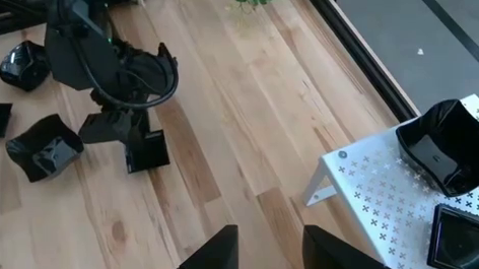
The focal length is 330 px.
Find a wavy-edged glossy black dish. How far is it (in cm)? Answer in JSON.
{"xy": [451, 146], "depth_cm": 35.2}
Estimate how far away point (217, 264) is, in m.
0.076
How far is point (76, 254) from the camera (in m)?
0.449
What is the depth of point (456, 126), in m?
0.352
